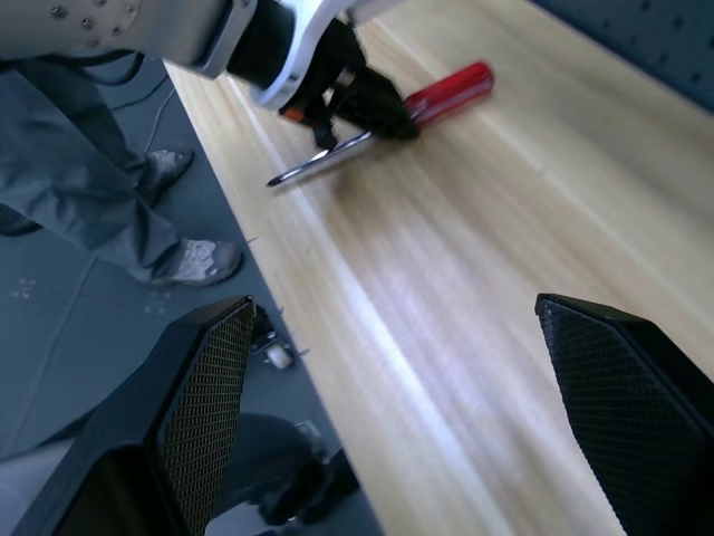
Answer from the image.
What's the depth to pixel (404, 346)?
That's 0.252 m.
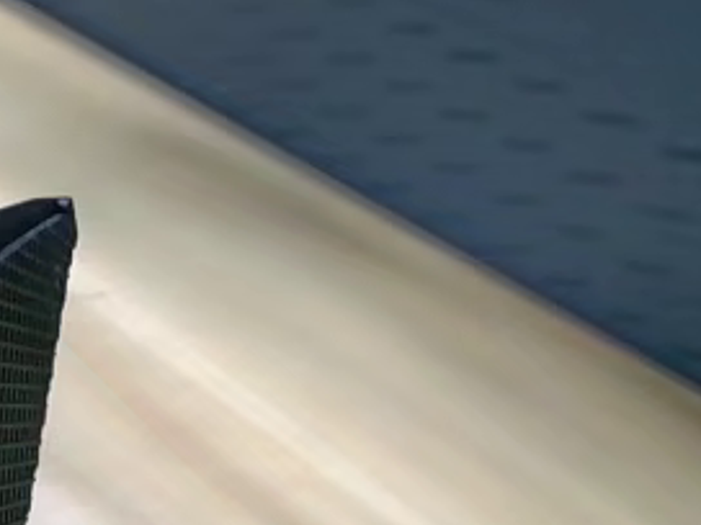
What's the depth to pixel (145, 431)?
That's 0.310 m.
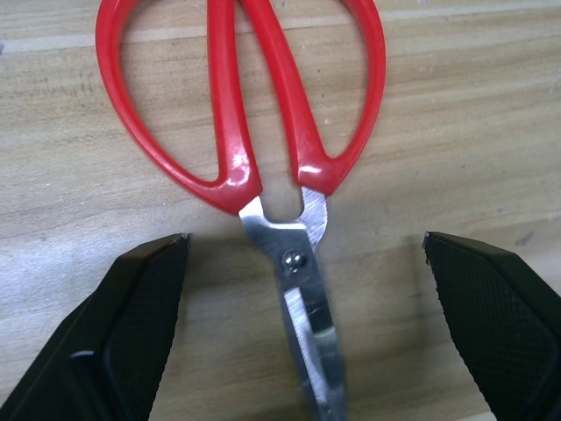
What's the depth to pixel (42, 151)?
That's 0.102 m.
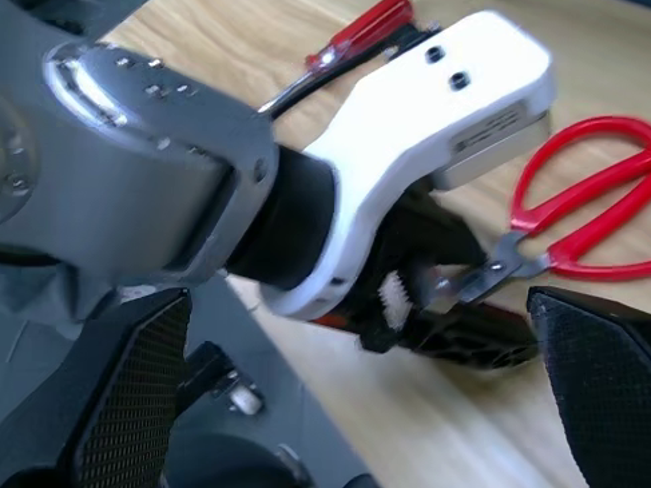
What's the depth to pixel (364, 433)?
That's 0.245 m.
